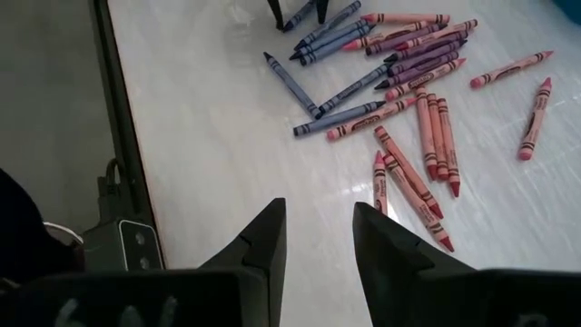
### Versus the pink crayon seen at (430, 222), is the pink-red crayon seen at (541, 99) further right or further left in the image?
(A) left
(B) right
B

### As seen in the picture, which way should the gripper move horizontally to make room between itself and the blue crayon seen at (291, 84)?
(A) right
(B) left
A

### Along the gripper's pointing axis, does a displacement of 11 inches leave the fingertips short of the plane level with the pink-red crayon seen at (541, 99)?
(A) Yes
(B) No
B

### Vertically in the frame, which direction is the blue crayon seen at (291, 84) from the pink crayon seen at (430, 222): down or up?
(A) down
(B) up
B

